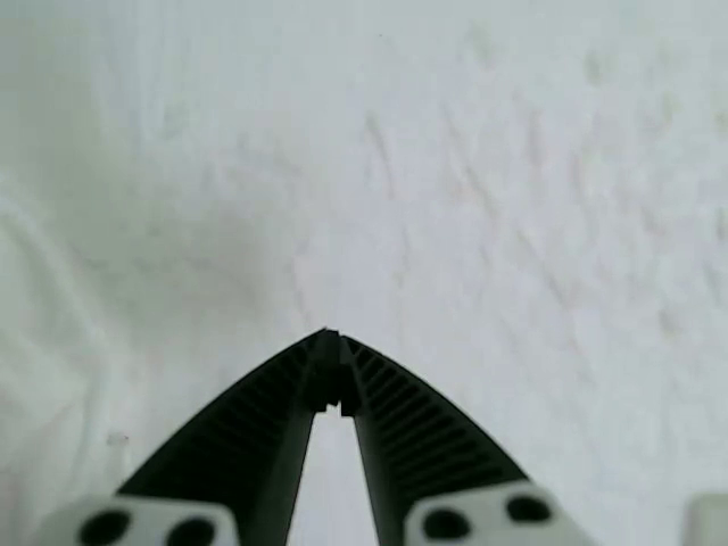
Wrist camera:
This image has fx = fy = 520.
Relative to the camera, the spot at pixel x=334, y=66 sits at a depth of 6.3 inches.
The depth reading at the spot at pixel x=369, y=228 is 6.5 inches.
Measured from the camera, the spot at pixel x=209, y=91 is 6.4 inches away.
